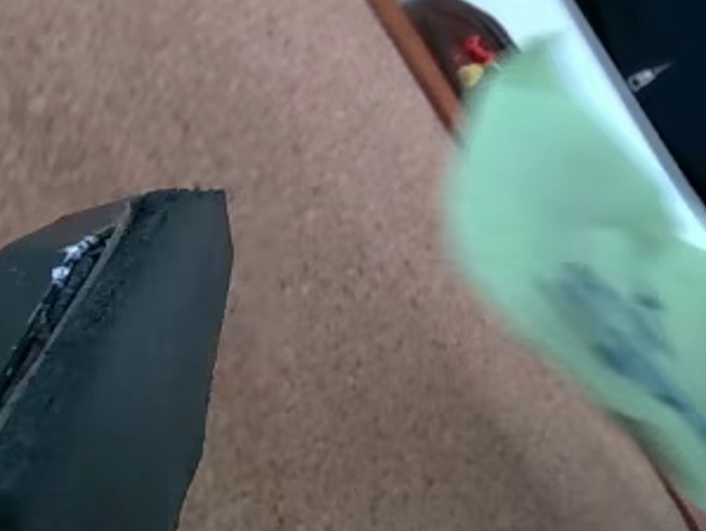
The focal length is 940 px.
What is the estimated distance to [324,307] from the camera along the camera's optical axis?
0.224 m

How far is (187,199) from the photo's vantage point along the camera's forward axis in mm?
94

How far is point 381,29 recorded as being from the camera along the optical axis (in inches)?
12.93

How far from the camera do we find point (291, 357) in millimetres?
206

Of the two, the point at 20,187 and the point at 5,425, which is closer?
the point at 5,425

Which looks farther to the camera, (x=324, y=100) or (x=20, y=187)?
(x=324, y=100)

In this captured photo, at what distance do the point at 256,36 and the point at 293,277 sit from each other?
0.244ft

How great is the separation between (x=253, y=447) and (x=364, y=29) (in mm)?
177

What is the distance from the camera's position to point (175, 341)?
8.9cm

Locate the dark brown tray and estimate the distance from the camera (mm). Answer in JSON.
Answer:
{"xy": [440, 24], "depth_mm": 359}

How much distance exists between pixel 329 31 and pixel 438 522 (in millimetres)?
153

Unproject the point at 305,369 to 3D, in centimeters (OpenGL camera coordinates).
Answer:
(-1.0, -2.2, -20.8)

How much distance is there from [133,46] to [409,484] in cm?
11.8

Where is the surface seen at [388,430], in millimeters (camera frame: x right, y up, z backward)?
(9, -38, -222)

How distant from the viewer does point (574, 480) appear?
286mm

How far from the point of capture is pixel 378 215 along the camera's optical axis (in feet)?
0.863

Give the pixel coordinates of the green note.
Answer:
(619, 289)

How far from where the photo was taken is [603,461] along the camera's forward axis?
0.310m

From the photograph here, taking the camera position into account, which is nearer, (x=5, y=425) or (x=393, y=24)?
(x=5, y=425)
